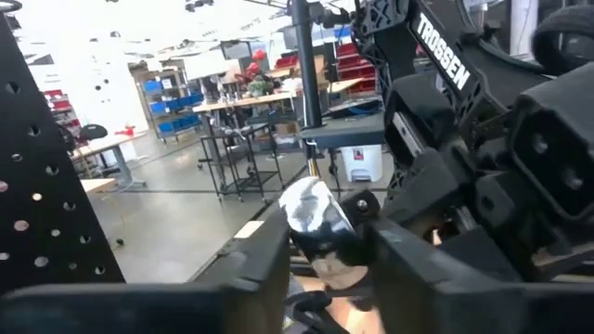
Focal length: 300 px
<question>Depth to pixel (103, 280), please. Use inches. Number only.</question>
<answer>8.5</answer>
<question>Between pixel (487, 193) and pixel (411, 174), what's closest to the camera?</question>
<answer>pixel (487, 193)</answer>
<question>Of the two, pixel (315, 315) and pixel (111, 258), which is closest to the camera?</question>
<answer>pixel (111, 258)</answer>
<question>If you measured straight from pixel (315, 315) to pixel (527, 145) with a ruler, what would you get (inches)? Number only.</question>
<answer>14.7</answer>
